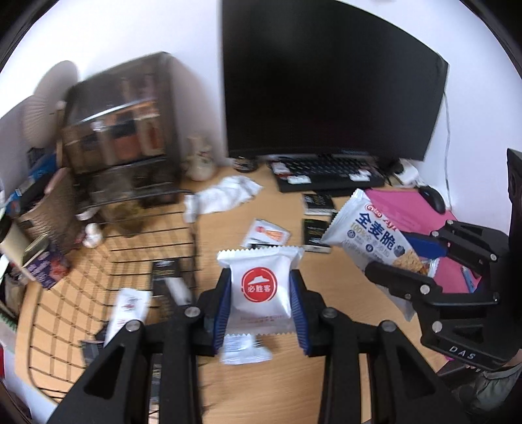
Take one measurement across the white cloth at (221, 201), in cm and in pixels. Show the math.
Physical size ≈ 5.5 cm
Edges: (214, 185), (226, 210)
Apparent size = sqrt((226 - 214)^2 + (210 - 185)^2) = 28 px
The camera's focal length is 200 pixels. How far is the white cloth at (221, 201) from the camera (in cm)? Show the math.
Depth = focal length * physical size / apparent size = 200 * 5.5 / 28 = 39.3 cm
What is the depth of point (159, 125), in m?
0.288
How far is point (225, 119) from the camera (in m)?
0.298
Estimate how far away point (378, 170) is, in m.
0.525
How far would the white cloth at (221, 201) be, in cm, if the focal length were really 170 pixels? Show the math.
Depth = focal length * physical size / apparent size = 170 * 5.5 / 28 = 33.4 cm
